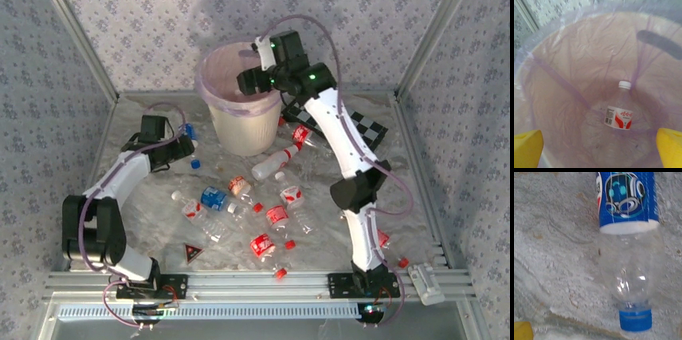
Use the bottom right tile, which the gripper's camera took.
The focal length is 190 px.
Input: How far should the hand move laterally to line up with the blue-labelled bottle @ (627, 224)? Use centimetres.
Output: Right: 1 centimetre
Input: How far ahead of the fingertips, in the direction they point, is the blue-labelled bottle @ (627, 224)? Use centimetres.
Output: 9 centimetres
